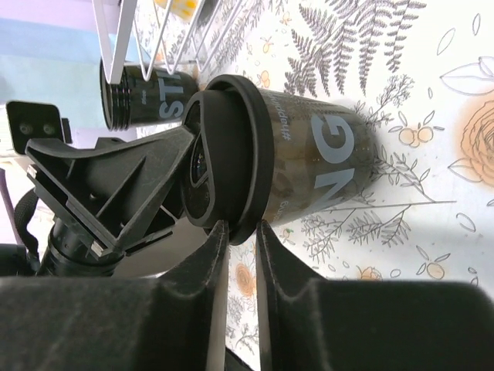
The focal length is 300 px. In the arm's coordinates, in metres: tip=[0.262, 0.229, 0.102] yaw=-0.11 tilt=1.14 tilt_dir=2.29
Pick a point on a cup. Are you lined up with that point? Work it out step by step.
Cup: pixel (276, 158)
Where the gripper would land, going straight down: (297, 216)
Error right in the picture: about 0.012 m (measured parallel to the ground, though from here the point appears left of the landing spot)
Error up in the picture: about 0.035 m
Picture right, in the arm's axes = (cos(yaw), sin(yaw)) = (cos(-0.11), sin(-0.11)) = (0.994, -0.110)
Picture up, in the arm's axes = (-sin(yaw), cos(yaw)) = (0.110, 0.994)
Move = error right * picture right + error up * picture up = 0.012 * (0.994, -0.110) + 0.035 * (0.110, 0.994) = (0.016, 0.033) m
Goal = tip + move = (0.262, 0.229) + (0.016, 0.033) = (0.278, 0.262) m
Distance to move = sqrt(0.016^2 + 0.033^2) = 0.037 m
Lined up (within 0.02 m)? 0.037 >= 0.02, so no
